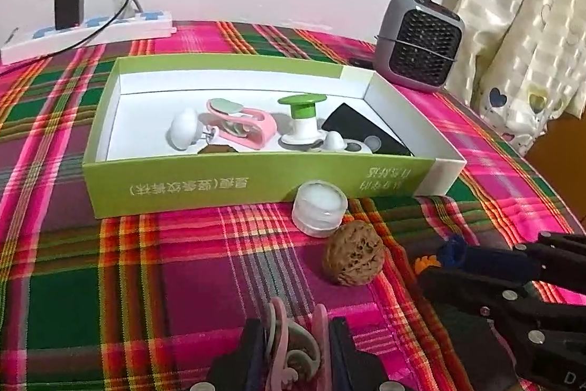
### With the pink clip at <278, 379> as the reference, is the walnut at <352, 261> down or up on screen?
up

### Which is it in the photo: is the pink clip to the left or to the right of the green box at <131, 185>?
right

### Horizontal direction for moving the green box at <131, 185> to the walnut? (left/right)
right

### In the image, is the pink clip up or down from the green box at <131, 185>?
down

